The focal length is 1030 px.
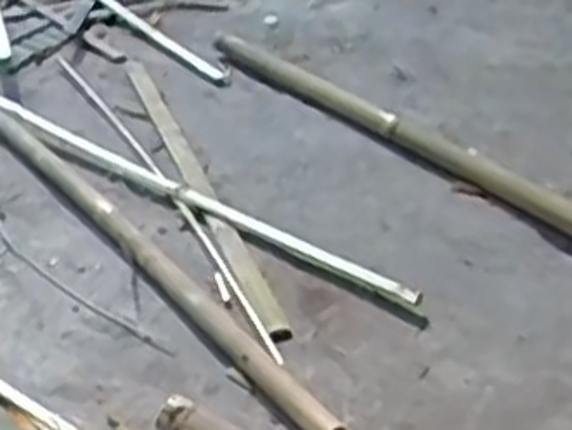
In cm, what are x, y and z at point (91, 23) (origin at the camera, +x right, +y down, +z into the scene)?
(-44.1, -43.3, 232.6)

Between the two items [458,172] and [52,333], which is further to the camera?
[458,172]

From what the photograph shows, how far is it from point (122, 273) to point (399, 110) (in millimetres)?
721

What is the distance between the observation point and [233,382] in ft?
4.06

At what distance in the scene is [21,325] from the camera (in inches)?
52.51

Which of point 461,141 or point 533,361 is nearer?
point 533,361

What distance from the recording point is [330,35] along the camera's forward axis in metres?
2.32

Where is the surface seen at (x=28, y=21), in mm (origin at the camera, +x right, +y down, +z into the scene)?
(-579, -435, 2315)

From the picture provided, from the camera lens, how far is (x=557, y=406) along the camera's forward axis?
1258 millimetres

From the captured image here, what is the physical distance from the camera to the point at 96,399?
1.23 meters

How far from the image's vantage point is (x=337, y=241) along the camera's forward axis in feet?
5.02

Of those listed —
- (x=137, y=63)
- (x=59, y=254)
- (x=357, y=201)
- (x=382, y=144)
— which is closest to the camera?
(x=59, y=254)

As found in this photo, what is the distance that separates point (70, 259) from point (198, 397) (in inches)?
13.65

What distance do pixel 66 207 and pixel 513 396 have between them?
0.71 metres

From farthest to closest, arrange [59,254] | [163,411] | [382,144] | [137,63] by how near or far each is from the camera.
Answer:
[137,63]
[382,144]
[59,254]
[163,411]

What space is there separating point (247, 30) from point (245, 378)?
115.0 cm

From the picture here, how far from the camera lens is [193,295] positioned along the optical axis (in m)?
1.37

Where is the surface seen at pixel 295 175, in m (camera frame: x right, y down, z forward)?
(0.016, -0.065, 1.718)

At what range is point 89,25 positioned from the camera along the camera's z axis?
2311 mm

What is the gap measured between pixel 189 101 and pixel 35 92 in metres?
0.33

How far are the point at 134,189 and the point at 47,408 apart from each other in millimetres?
499

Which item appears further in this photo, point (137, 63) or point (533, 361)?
point (137, 63)

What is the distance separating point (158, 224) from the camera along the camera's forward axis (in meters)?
1.54
